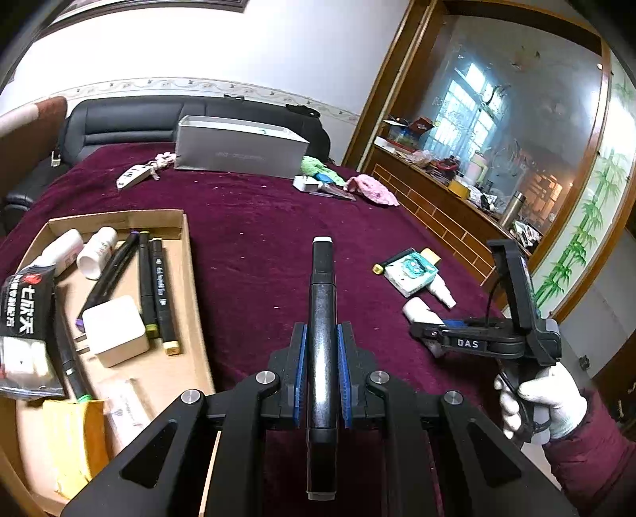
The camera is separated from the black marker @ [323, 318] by 11.4 cm.
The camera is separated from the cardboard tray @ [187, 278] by 19.4 cm.
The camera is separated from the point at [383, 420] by 6.2 cm.
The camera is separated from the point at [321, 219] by 43.2 cm.
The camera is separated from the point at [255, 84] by 125.1 cm.
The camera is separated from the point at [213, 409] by 6.5 cm.
